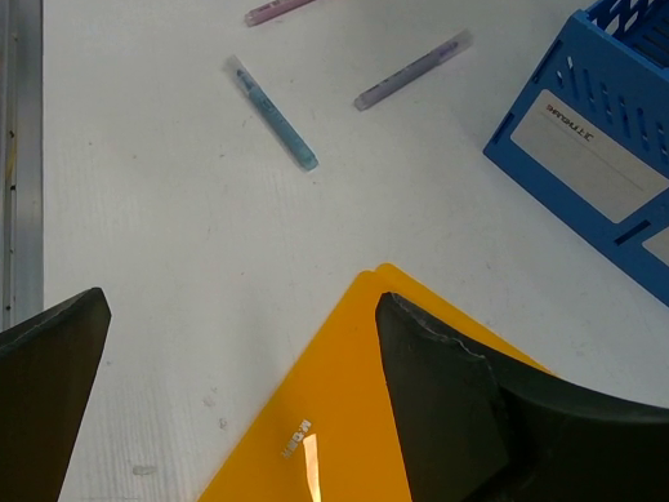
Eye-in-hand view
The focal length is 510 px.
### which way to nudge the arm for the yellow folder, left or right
right

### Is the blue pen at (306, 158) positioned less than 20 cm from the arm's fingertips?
no

